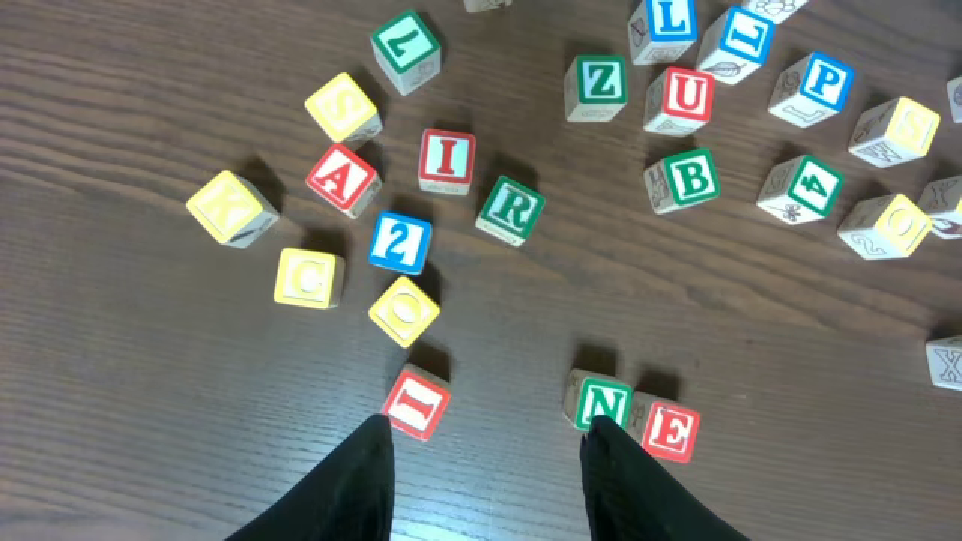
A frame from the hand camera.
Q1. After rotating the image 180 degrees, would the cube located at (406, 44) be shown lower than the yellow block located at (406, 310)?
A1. Yes.

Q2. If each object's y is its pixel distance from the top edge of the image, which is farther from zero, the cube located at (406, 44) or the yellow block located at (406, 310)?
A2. The yellow block.

